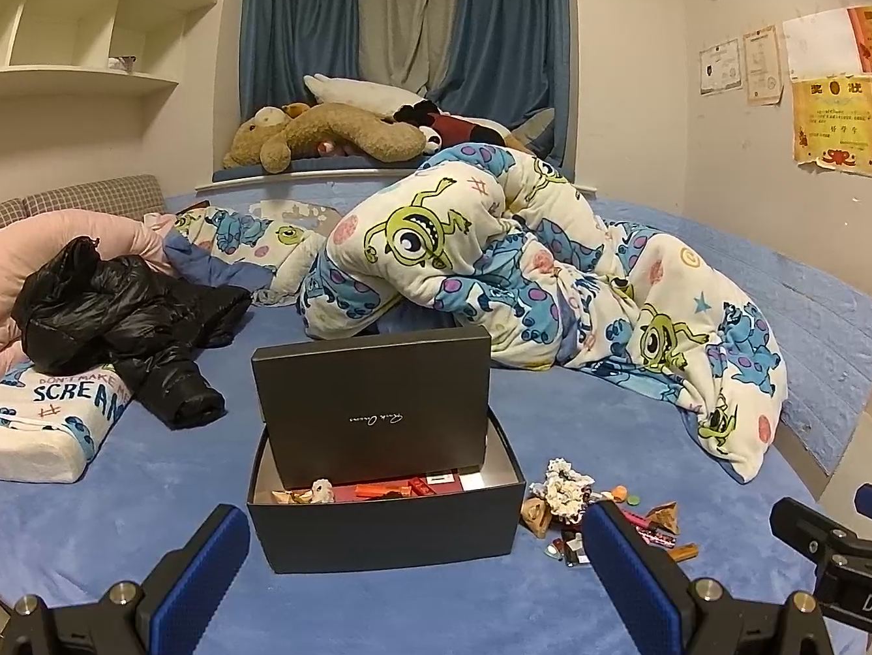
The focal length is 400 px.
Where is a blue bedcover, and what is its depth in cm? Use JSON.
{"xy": [516, 651], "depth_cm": 35.5}
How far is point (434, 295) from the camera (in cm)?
85.6
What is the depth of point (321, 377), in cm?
49.9
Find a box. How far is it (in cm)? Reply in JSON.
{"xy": [381, 406], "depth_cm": 53.0}
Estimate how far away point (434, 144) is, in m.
1.286
